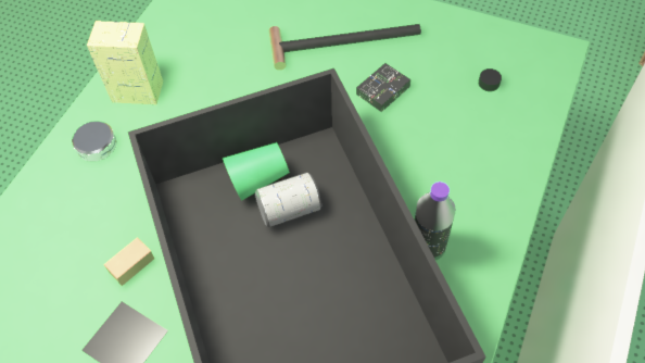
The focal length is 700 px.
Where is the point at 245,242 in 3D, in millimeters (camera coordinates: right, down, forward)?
(-144, 115, 1315)

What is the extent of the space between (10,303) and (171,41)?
67.8 centimetres

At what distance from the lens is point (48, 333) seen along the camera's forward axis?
123.1 centimetres

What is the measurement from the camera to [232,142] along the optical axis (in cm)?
137.6

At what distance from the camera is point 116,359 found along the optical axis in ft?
3.940

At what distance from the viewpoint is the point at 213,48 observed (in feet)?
5.219

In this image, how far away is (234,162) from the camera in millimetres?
1309

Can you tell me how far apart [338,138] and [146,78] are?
0.414m

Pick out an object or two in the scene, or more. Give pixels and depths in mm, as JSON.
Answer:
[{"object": "tile", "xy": [125, 341], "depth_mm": 1217}, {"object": "box", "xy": [383, 87], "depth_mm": 1481}, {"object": "hammer", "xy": [333, 40], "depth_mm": 1564}]

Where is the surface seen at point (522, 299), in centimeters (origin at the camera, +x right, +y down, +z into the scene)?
(60.7, 35.7, 213.2)

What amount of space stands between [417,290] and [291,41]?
648 mm

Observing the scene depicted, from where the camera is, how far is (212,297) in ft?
4.126

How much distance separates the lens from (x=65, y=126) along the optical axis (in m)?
1.480

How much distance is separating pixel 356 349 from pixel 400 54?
68.6 centimetres

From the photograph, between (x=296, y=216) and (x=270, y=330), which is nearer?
(x=270, y=330)

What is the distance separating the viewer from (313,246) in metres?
1.308
